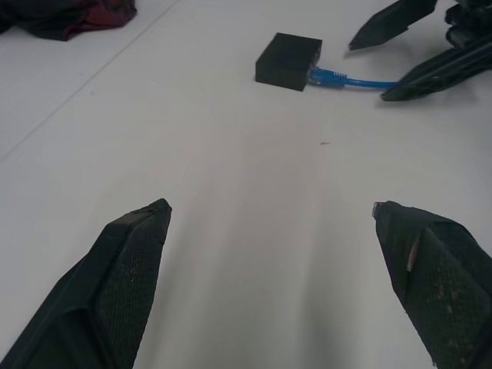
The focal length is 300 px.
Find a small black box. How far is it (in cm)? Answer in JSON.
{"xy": [284, 64], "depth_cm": 25.1}
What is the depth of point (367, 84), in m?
0.24
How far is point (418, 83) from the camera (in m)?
0.21
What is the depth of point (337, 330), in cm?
14.2
